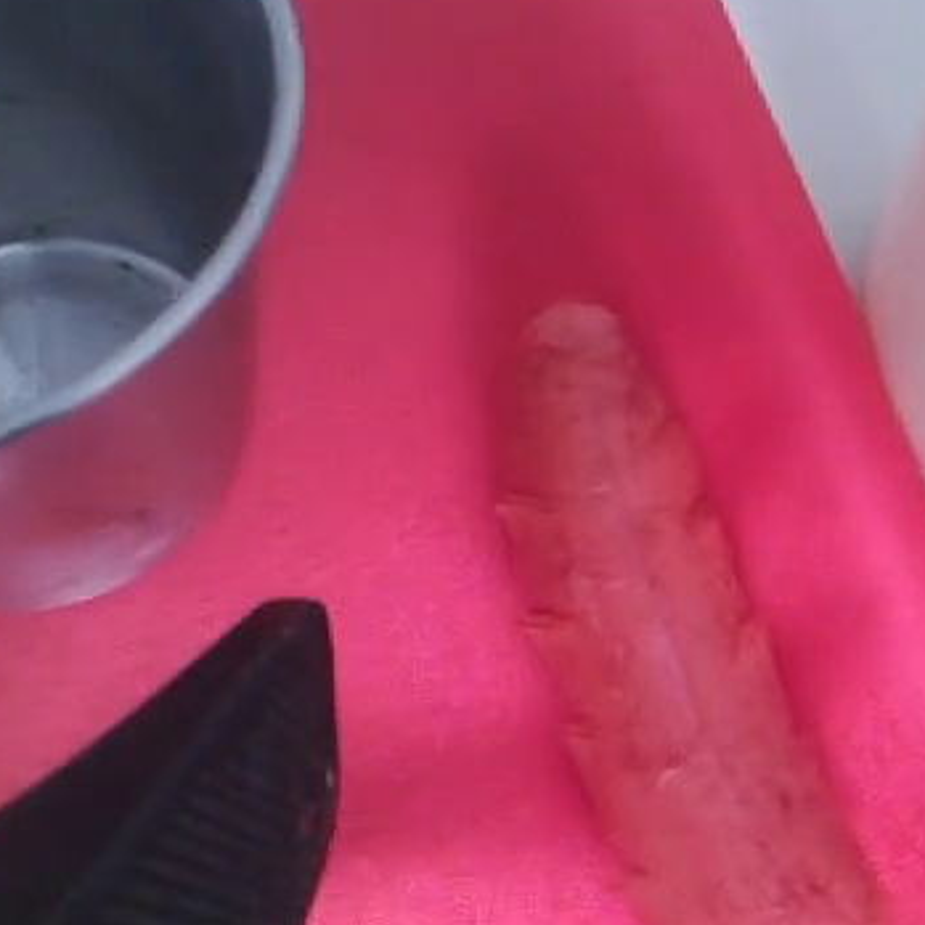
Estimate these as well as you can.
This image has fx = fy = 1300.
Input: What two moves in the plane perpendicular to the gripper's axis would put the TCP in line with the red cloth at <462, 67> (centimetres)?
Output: It's 2.9 centimetres to the left and 3.9 centimetres up in the gripper's frame.
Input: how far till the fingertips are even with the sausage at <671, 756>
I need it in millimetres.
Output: Approximately 32 millimetres.
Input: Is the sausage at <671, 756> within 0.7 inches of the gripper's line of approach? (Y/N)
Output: N.
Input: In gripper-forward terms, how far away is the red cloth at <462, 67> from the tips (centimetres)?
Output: That'd be 11.6 centimetres.
